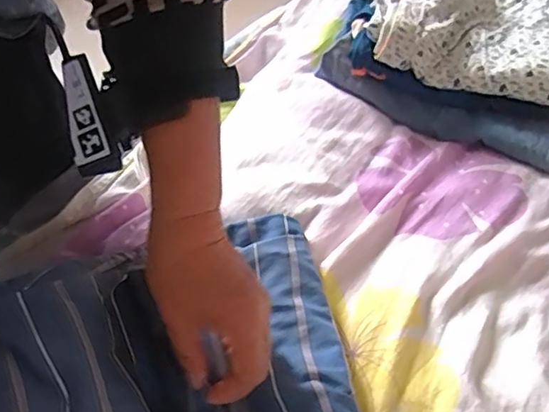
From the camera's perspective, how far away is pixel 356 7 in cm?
69.3

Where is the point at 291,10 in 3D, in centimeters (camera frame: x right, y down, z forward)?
(1.9, -25.4, 79.5)

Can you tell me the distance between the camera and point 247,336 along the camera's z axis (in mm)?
343

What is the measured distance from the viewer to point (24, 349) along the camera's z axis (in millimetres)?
361

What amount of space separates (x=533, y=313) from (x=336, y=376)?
0.651 feet

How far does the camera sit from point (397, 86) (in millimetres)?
622

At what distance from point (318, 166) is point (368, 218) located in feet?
0.258

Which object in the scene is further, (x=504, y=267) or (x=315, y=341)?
(x=504, y=267)

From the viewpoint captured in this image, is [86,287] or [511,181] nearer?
[86,287]

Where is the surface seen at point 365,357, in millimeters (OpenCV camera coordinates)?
(71, 121, 435)

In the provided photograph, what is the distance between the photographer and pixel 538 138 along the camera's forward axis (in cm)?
59.5

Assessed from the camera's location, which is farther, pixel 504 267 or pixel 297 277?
pixel 504 267

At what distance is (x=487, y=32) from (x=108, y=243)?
444 millimetres

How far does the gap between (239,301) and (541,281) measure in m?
0.304

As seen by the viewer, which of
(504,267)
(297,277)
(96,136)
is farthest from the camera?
(504,267)

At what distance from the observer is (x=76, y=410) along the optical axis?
1.156ft

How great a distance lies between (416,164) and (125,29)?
0.352 meters

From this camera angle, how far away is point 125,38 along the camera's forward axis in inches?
13.36

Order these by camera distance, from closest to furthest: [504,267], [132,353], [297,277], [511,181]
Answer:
[132,353] → [297,277] → [504,267] → [511,181]

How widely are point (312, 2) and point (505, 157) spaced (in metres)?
0.343

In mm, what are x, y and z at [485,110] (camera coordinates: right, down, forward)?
(215, -94, 617)

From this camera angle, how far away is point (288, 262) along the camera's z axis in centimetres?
45.5

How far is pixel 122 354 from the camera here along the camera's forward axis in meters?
0.397
